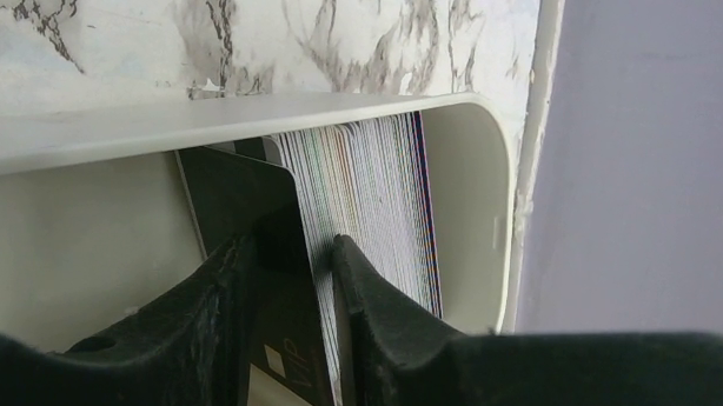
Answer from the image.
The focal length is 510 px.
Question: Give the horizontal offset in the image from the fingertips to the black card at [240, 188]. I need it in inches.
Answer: 0.5 inches left.

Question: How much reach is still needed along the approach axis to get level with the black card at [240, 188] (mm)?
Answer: 5 millimetres.

